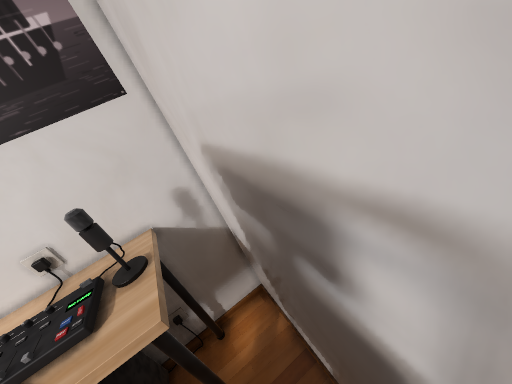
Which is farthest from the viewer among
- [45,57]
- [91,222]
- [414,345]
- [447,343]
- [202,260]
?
[202,260]

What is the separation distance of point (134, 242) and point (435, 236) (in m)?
0.934

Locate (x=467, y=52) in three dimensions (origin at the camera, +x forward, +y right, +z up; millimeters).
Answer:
(63, 64, 42)

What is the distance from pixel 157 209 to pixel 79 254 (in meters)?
0.313

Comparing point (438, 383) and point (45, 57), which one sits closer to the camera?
point (438, 383)

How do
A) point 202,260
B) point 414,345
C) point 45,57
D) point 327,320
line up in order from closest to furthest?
1. point 414,345
2. point 327,320
3. point 45,57
4. point 202,260

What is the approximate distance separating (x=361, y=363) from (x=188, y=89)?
540mm

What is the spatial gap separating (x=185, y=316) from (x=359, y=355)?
3.210 ft

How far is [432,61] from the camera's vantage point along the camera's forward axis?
0.071 meters

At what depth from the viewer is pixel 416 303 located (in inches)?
5.82

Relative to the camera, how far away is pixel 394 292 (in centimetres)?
16.3

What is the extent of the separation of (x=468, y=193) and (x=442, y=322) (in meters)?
0.106

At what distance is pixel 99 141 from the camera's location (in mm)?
724

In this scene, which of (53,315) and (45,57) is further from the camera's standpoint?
(45,57)

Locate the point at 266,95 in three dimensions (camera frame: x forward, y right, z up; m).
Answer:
(0.163, 0.008, 0.075)

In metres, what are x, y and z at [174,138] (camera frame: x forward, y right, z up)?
(0.833, -0.325, 0.213)

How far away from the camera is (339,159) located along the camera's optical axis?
0.134 meters

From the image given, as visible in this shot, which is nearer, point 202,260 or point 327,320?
point 327,320

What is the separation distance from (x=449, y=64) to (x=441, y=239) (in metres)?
0.080

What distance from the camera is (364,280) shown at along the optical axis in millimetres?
192

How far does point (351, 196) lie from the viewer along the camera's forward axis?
0.471ft

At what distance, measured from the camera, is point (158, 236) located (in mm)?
908

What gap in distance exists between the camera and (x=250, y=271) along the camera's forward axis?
1.210m
